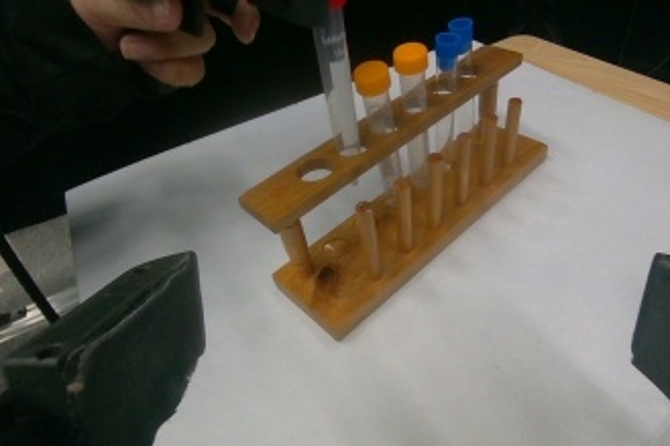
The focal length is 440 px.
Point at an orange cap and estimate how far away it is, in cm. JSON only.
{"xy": [371, 72], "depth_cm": 25.0}
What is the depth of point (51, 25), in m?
0.248
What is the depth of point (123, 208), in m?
0.403
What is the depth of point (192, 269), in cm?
8.2
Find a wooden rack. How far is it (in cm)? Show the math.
Location: (341, 275)
Edges: (275, 278), (519, 115)
Apparent span = √((519 − 275)² + (278 − 115)²) = 293 px
Real span ≈ 20.8 cm
Depth = focal length × real span / apparent span = 440 × 20.8 / 293 = 31.2 cm
